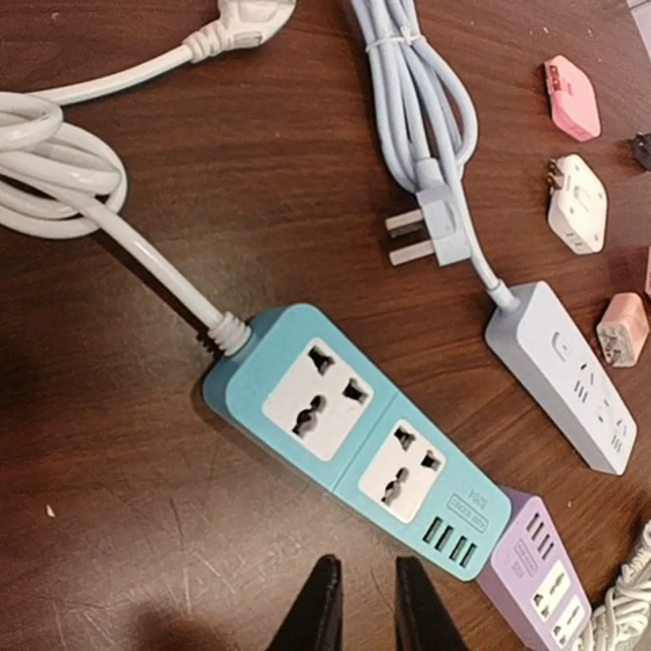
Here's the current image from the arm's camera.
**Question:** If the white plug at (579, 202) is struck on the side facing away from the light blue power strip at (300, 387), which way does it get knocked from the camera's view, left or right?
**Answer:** left

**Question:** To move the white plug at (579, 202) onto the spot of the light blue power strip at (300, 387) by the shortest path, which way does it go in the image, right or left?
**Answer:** left

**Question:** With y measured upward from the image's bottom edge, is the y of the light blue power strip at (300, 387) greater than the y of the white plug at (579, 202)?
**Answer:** no

